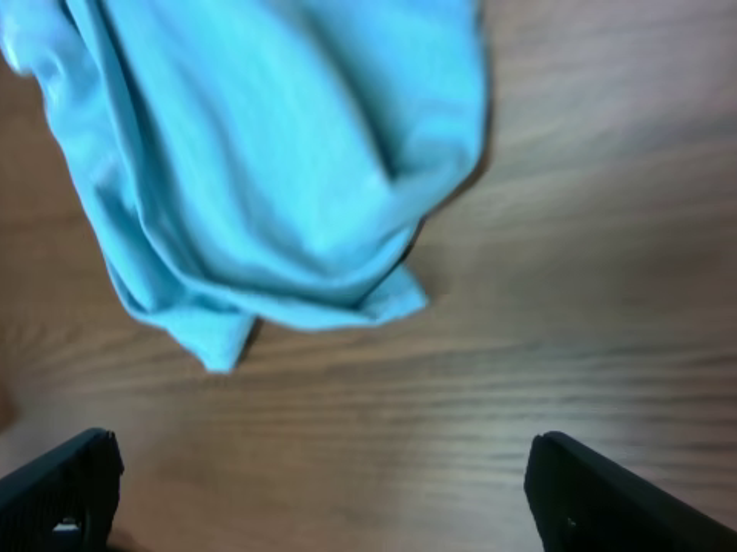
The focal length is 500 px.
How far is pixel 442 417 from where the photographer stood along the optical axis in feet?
0.874

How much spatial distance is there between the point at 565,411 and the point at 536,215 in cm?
9.3

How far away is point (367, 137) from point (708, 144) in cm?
13.1

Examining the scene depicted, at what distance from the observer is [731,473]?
0.720ft

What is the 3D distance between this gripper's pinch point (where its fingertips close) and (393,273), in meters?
0.164

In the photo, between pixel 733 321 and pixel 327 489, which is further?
pixel 327 489

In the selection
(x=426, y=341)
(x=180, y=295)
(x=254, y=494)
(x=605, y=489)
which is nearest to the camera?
(x=605, y=489)

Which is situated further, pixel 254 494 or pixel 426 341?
pixel 254 494

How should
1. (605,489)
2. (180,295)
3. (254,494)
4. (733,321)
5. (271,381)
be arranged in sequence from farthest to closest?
(254,494) > (271,381) > (180,295) > (733,321) > (605,489)

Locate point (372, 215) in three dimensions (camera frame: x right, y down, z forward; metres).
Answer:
(0.001, -0.028, 0.231)

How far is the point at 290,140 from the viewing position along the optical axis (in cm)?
23.5

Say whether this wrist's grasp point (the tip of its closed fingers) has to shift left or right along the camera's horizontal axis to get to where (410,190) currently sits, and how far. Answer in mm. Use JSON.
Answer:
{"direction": "right", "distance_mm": 27}

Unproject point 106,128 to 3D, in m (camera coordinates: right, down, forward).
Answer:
(-0.150, -0.085, 0.270)

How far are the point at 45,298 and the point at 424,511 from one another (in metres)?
0.333

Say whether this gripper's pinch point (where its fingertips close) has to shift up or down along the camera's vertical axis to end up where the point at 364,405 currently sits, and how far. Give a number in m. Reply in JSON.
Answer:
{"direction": "down", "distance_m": 0.039}

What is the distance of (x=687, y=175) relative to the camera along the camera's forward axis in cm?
20.2

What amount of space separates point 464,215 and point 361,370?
10.3 centimetres

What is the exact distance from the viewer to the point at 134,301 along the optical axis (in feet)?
0.943

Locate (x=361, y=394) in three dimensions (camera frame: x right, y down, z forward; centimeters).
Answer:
(-0.5, 6.7, 28.3)

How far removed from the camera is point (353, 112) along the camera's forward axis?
0.221 m

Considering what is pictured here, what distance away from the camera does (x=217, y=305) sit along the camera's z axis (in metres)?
0.279

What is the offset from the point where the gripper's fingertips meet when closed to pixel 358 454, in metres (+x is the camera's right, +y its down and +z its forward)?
(0.003, 0.070, 0.198)

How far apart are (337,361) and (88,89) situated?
0.688ft

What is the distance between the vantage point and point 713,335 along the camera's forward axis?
0.692 feet

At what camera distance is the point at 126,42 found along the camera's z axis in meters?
0.254

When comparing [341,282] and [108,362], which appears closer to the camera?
[341,282]

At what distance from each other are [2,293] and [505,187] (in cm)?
42.8
